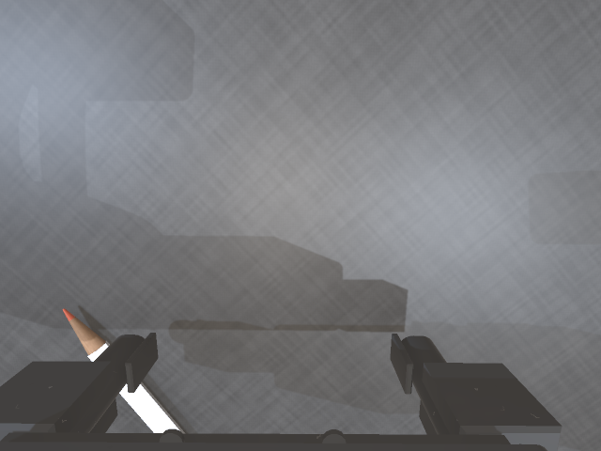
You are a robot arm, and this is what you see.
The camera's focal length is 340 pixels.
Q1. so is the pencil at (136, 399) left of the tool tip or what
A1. yes

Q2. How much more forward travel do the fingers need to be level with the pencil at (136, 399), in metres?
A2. 0.008 m

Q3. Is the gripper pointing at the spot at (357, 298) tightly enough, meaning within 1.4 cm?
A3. no

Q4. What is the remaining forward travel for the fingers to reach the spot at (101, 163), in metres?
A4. 0.015 m

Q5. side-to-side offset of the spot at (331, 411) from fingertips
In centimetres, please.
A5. 2.3 cm right

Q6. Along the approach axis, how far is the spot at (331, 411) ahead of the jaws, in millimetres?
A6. 16 mm

